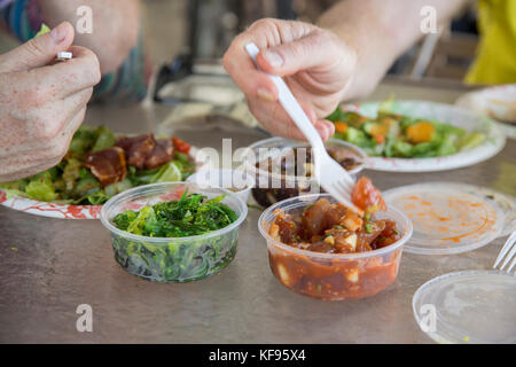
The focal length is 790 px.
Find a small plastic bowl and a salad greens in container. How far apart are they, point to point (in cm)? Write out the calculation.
Small plastic bowl: pixel (333, 265), depth ≈ 56.0 cm
Salad greens in container: pixel (174, 231), depth ≈ 59.6 cm
Offset across the image ≈ 11.8 cm
Depth offset = 59.6 − 56.0 = 3.6 cm
Total distance = √(offset across the image² + depth offset²) = √(11.8² + 3.6²) = 12.3 cm
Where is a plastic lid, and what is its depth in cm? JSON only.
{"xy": [446, 217], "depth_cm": 69.6}
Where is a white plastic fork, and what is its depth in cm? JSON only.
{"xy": [321, 157], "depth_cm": 64.0}
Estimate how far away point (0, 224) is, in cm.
68.8
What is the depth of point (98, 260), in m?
0.63
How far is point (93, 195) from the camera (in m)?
0.71
